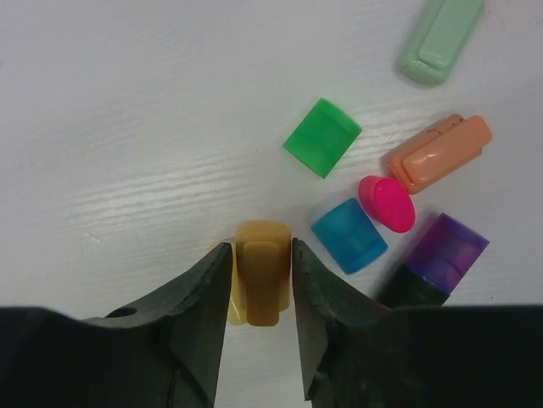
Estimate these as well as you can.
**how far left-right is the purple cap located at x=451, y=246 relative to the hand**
Right: 0.09 m.

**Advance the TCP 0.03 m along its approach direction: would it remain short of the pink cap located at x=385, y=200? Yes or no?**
No.

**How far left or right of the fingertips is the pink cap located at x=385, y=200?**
Right: 0.05 m.

